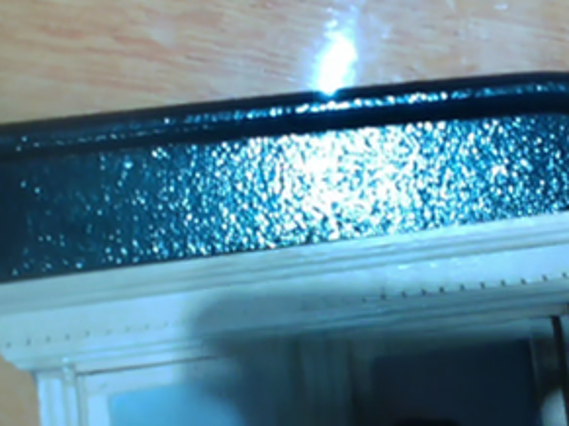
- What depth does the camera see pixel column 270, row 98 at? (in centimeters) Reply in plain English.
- The camera sees pixel column 270, row 98 at a depth of 22.1 centimeters.
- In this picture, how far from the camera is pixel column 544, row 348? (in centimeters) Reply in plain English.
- From where the picture was taken, pixel column 544, row 348 is about 21.6 centimeters away.
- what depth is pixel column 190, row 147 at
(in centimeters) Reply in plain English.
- From the lens, pixel column 190, row 147 is about 22.1 centimeters away.
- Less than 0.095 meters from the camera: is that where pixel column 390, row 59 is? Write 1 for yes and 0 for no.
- 0
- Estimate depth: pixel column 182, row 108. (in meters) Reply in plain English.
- The estimated depth of pixel column 182, row 108 from the camera is 0.222 meters.
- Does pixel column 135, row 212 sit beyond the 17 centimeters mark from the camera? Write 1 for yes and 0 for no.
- 1
